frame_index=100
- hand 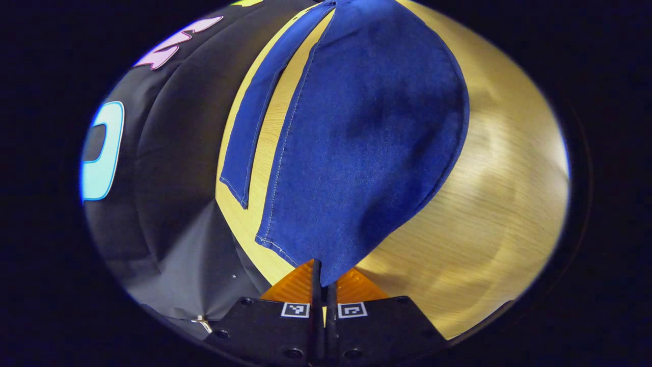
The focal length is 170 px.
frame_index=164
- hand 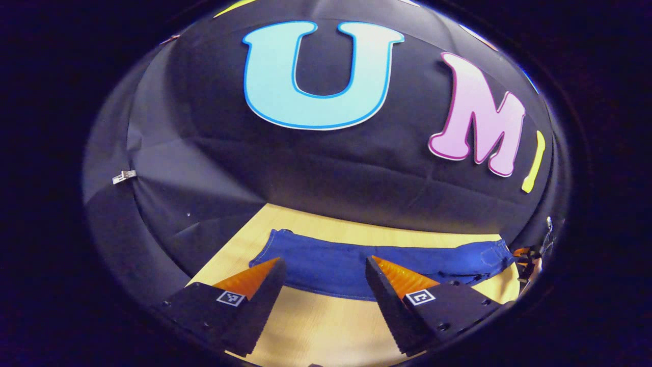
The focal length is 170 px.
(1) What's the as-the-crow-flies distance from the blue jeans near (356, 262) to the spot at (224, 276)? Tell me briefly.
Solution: About 34.4 centimetres apart.
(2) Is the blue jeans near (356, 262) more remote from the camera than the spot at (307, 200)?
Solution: No
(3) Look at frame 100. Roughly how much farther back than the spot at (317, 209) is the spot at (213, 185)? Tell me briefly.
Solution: Approximately 28.5 centimetres.
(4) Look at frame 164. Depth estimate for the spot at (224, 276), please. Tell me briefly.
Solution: Looks like 29.0 centimetres.
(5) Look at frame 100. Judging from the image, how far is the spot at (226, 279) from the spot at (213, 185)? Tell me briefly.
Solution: About 32.7 centimetres apart.
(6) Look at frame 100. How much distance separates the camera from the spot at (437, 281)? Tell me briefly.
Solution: 7.6 centimetres from the camera.
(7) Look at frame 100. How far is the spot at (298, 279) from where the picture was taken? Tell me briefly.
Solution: Looks like 9.6 centimetres.
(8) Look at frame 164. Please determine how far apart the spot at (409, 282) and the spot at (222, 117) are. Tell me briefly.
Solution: My estimate is 51.1 centimetres.
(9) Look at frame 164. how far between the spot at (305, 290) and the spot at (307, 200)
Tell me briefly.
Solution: Roughly 30.0 centimetres in a straight line.
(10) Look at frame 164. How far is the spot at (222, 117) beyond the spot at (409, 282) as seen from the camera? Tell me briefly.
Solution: 25.1 centimetres behind.
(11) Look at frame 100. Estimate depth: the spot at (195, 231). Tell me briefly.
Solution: Somewhere near 35.5 centimetres.
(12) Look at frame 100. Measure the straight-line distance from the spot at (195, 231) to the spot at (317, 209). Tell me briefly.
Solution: Approximately 45.7 centimetres.
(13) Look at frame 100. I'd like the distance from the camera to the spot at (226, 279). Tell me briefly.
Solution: That's 32.9 centimetres.
